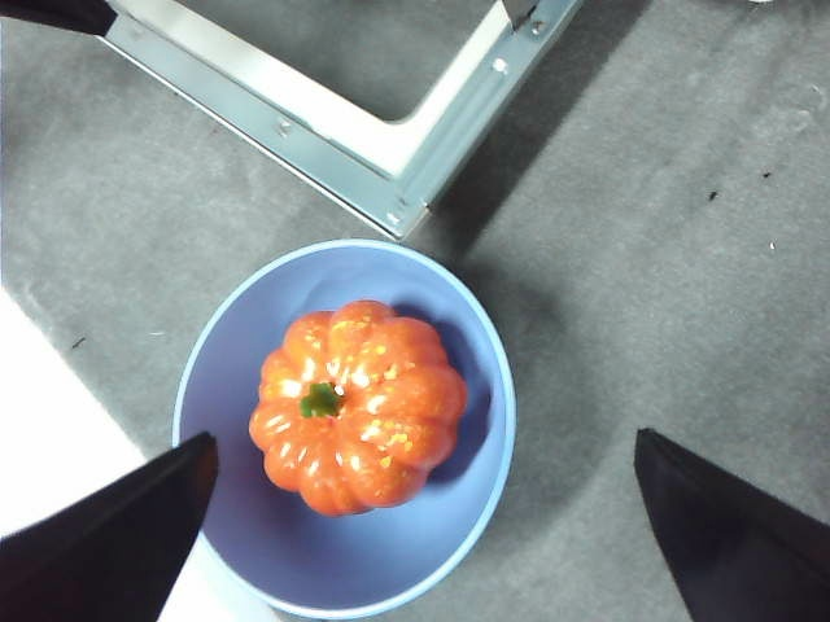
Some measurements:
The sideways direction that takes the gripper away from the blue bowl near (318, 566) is right.
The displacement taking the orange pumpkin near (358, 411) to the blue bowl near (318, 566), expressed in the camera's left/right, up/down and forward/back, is 0.7 in to the left, 2.5 in down and 0.7 in forward.
